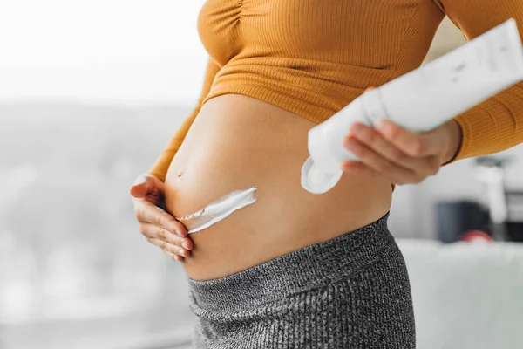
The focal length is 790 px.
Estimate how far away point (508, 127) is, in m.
0.927
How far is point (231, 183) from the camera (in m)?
1.019
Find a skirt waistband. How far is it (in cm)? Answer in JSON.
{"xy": [295, 270], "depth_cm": 95.4}
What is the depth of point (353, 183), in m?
0.972
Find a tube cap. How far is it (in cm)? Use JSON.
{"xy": [318, 178], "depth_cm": 85.2}
